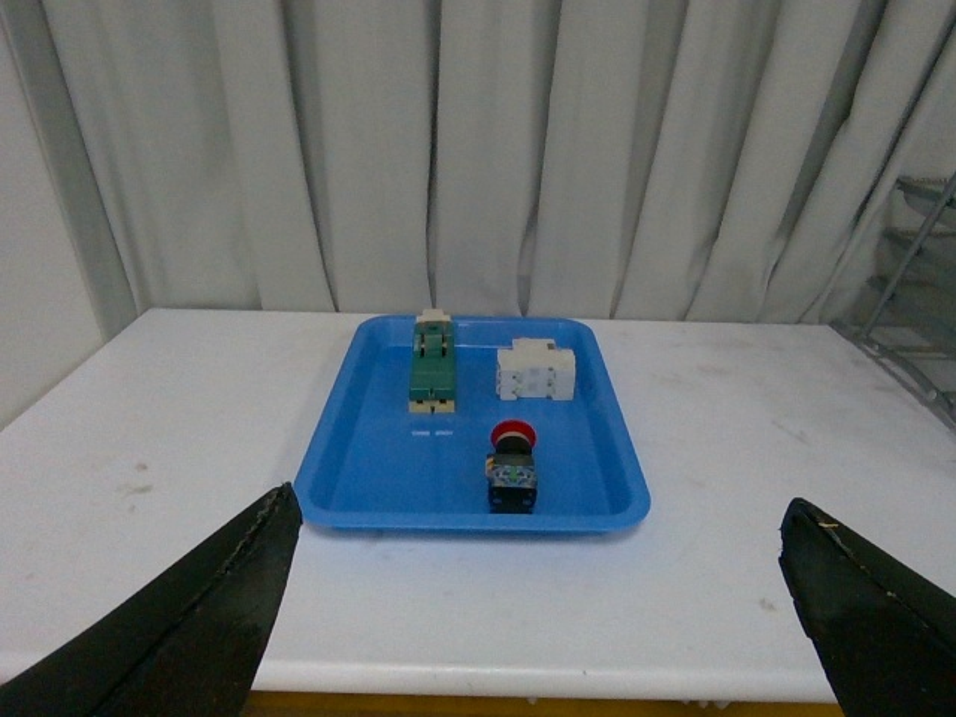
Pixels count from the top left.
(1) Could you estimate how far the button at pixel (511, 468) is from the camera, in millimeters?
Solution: 448 millimeters
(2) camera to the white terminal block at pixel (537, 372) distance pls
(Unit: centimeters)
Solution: 57.0 centimeters
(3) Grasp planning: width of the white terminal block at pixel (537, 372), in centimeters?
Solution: 7.3 centimeters
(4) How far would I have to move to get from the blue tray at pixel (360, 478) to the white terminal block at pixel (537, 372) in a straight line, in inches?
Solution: 7.6 inches
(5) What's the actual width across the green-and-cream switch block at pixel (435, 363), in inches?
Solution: 1.6 inches
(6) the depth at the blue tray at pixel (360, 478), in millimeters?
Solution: 484 millimeters
